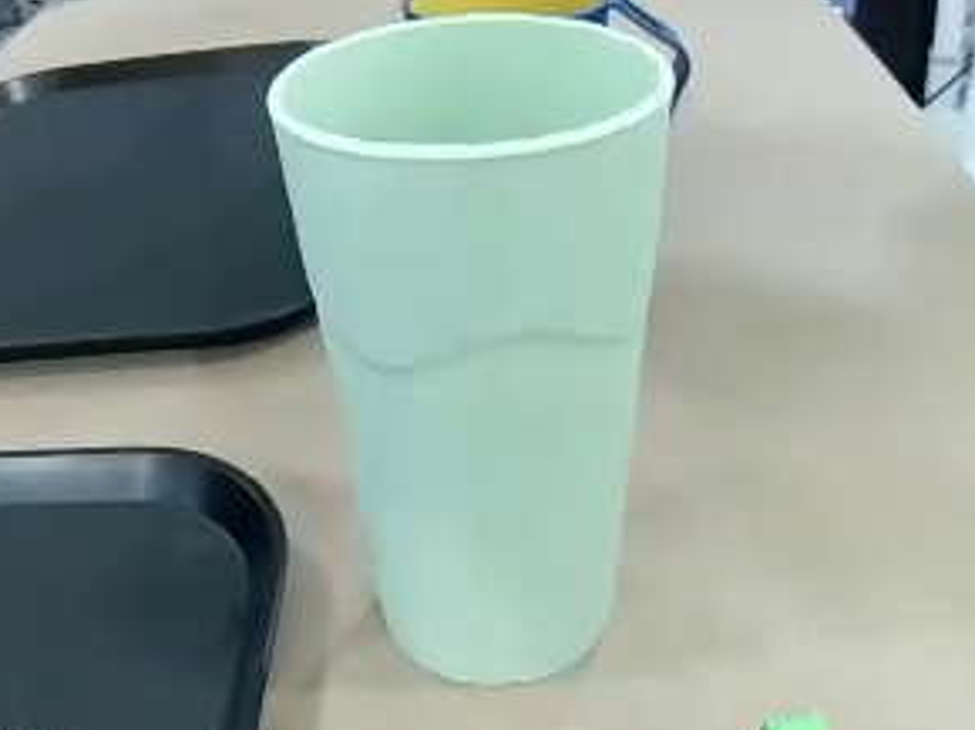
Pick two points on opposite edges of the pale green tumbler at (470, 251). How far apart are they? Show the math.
Physical size ≈ 17.0 cm
Edges: (470, 18), (470, 681)
Apparent size = 681 - 18 = 663 px
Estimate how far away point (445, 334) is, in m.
0.25
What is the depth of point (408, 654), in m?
0.33
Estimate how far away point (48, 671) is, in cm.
32.8
